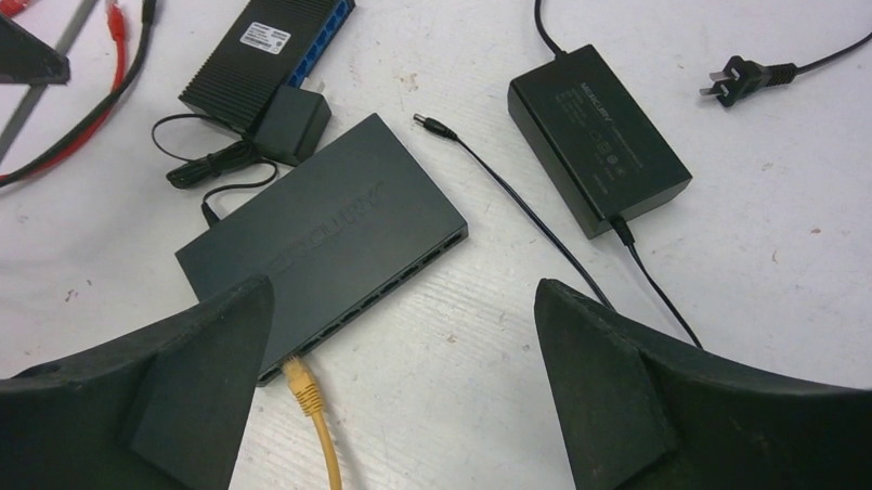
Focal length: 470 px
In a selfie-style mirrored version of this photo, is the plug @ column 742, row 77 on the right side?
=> no
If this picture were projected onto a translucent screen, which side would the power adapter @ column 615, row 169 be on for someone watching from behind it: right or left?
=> left
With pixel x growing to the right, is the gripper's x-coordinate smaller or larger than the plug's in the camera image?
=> smaller
